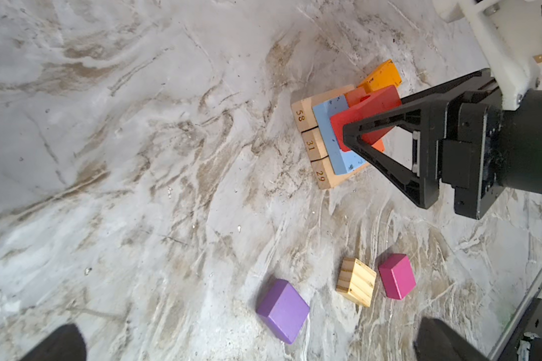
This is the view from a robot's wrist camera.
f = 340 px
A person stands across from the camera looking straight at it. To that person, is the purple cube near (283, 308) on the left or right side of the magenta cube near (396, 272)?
right
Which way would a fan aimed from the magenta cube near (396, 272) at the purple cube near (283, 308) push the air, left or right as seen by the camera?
left
